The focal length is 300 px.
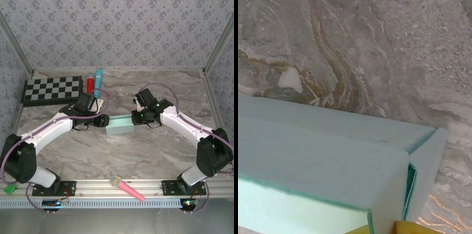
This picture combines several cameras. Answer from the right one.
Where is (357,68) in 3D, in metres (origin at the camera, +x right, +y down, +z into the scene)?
(0.002, -0.035, 0.216)

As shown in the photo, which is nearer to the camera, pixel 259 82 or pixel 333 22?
pixel 333 22

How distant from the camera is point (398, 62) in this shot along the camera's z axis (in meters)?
0.204

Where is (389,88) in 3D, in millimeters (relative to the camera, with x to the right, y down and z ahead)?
(25, -20, 207)

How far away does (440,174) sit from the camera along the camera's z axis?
0.195 metres

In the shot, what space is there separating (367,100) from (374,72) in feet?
0.067

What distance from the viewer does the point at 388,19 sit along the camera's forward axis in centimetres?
20.7

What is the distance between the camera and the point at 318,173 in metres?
0.090

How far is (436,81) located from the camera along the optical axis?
0.640ft

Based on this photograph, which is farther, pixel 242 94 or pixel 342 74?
pixel 242 94

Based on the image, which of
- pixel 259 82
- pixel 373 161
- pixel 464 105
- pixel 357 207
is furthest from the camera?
pixel 259 82

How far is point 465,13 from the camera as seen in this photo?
188 mm

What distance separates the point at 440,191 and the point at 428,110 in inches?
2.18

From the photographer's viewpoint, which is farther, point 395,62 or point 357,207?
point 395,62

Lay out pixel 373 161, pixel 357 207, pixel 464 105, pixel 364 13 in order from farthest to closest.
pixel 364 13
pixel 464 105
pixel 373 161
pixel 357 207

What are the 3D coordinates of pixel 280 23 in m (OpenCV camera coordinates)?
(-0.057, -0.072, 0.238)

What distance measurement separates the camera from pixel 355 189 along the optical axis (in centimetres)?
8.1

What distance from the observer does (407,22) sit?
0.202 metres

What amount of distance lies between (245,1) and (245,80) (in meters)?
0.063

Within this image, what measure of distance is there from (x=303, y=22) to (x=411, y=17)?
0.273 ft

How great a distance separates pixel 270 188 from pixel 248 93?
17.9 centimetres

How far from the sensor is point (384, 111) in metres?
0.209

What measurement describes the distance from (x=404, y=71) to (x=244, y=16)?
0.141m
